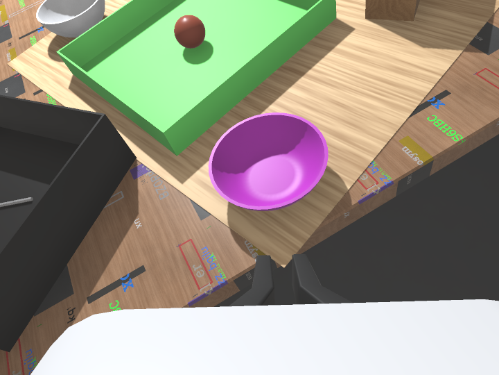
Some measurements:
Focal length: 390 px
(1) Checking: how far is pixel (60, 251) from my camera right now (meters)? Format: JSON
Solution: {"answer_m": 0.352}
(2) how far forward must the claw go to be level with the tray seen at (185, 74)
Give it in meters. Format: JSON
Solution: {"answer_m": 0.365}
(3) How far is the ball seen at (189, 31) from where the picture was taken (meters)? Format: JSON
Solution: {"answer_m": 0.472}
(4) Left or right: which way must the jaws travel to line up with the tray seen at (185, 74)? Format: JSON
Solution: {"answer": "left"}
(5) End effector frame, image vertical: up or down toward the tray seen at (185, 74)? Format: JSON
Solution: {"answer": "up"}
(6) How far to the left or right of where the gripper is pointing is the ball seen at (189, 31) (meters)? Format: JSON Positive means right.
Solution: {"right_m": -0.083}
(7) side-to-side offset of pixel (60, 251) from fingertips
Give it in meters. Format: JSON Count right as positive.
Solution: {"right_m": -0.182}
